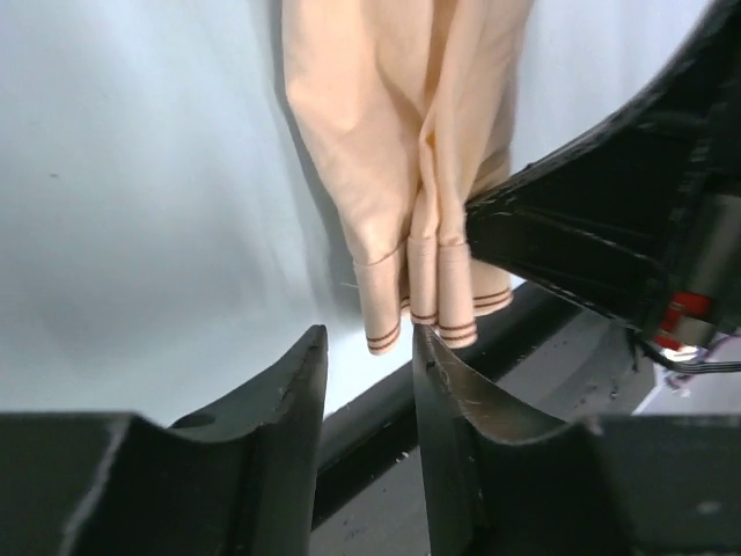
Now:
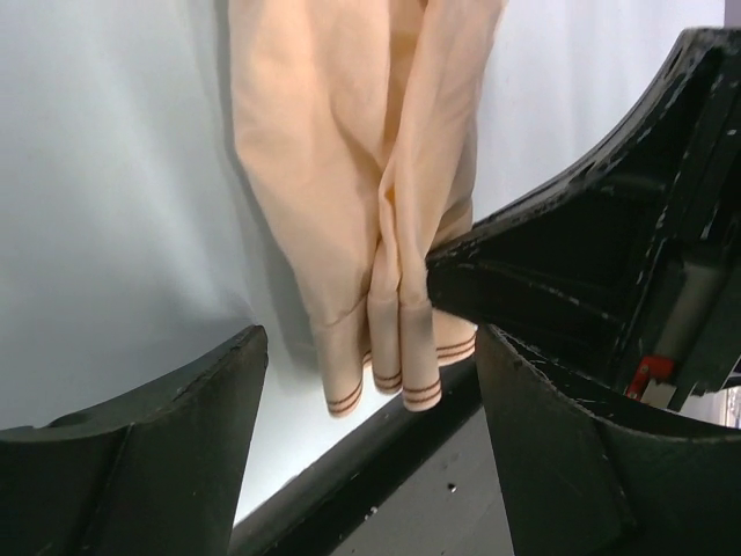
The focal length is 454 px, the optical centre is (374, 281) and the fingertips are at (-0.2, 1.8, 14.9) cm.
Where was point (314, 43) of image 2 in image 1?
out of view
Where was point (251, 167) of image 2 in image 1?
[301, 115]
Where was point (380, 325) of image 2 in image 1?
[419, 266]
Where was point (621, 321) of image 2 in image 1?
[654, 260]
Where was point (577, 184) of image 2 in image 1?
[616, 123]
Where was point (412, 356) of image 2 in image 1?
[449, 295]
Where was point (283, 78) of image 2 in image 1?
[331, 27]
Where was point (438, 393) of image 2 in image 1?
[473, 333]
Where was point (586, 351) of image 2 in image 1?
[617, 292]
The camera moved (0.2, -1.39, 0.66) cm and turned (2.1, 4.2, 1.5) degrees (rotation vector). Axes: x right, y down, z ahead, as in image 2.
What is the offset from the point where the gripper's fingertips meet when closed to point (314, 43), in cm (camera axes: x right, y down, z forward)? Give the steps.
Same point in image 1: out of view, so can't triangulate
Depth ≈ 13.2 cm
Right of the camera = (x − centre x) × depth / focal length = (314 − 374) × 13.2 / 454 = -1.7 cm
Down from the camera = (y − centre y) × depth / focal length = (43 − 281) × 13.2 / 454 = -6.9 cm
Offset = (right, down, depth) − fingertips = (-1.7, -6.9, 13.2) − (-0.2, 1.8, 14.9) = (-1.5, -8.7, -1.7) cm
Would the fingertips close on that exact spot? no
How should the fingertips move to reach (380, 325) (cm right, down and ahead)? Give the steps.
Same point in image 1: (419, 266)
Lens distortion: small
Corrected for the turn = (419, 266) rotated by (-2.1, -4.2, -1.5) degrees = (385, 282)
Parallax in y = 282 − 325 = -43 px
Pixels from centre = 282 − 281 = 1 px
Depth = (focal length × move down − pixels from centre × move ahead) / parallax = (454 × (-1.39) − 1 × 0.66) / (-43) = (-631.06 − 0.66) / (-43) = -631.72 / (-43) = 14.7 cm
Right of the camera = (x − centre x) × depth / focal length = (380 − 374) × 14.7 / 454 = 0.2 cm
Down from the camera = (y − centre y) × depth / focal length = (325 − 281) × 14.7 / 454 = 1.4 cm
Offset = (right, down, depth) − fingertips = (0.2, 1.4, 14.7) − (-0.2, 1.8, 14.9) = (0.4, -0.4, -0.2) cm
Would the fingertips close on that exact spot? yes
